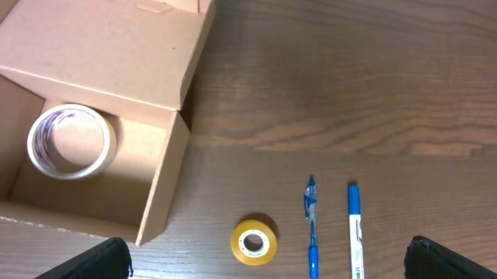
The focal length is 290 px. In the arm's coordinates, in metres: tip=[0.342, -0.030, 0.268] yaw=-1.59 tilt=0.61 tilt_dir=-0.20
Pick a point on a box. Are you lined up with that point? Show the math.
Box: at (99, 53)
Spot straight below the gripper: (238, 218)
Offset right in the picture ≈ -0.148 m
Offset up in the picture ≈ 0.167 m
Picture right, in the arm's axes = (cos(yaw), sin(yaw)) = (cos(-1.59), sin(-1.59)) = (-0.019, -1.000)
Picture up, in the arm's axes = (-sin(yaw), cos(yaw)) = (1.000, -0.019)
Move = offset right * picture right + offset up * picture up = -0.148 * (-0.019, -1.000) + 0.167 * (1.000, -0.019) = (0.170, 0.145) m
Target = tip + move = (0.342, -0.030) + (0.170, 0.145) = (0.512, 0.115) m
Length of the move = sqrt(0.170^2 + 0.145^2) = 0.223 m
Lined up (within 0.02 m)? 0.223 >= 0.02, so no
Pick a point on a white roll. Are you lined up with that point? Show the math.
White roll: at (70, 110)
Spot straight below the gripper: (238, 218)
Offset right in the picture ≈ -0.206 m
Offset up in the picture ≈ 0.127 m
Picture right, in the arm's axes = (cos(yaw), sin(yaw)) = (cos(-1.59), sin(-1.59)) = (-0.019, -1.000)
Picture up, in the arm's axes = (-sin(yaw), cos(yaw)) = (1.000, -0.019)
Move = offset right * picture right + offset up * picture up = -0.206 * (-0.019, -1.000) + 0.127 * (1.000, -0.019) = (0.131, 0.204) m
Target = tip + move = (0.342, -0.030) + (0.131, 0.204) = (0.473, 0.174) m
Length of the move = sqrt(0.131^2 + 0.204^2) = 0.242 m
Lined up (within 0.02 m)? 0.242 >= 0.02, so no
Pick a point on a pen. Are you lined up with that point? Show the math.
Pen: at (353, 197)
Spot straight below the gripper: (238, 218)
Offset right in the picture ≈ 0.151 m
Offset up in the picture ≈ 0.029 m
Picture right, in the arm's axes = (cos(yaw), sin(yaw)) = (cos(-1.59), sin(-1.59)) = (-0.019, -1.000)
Picture up, in the arm's axes = (-sin(yaw), cos(yaw)) = (1.000, -0.019)
Move = offset right * picture right + offset up * picture up = 0.151 * (-0.019, -1.000) + 0.029 * (1.000, -0.019) = (0.026, -0.152) m
Target = tip + move = (0.342, -0.030) + (0.026, -0.152) = (0.368, -0.182) m
Length of the move = sqrt(0.026^2 + (-0.152)^2) = 0.154 m
Lined up (within 0.02 m)? 0.154 >= 0.02, so no
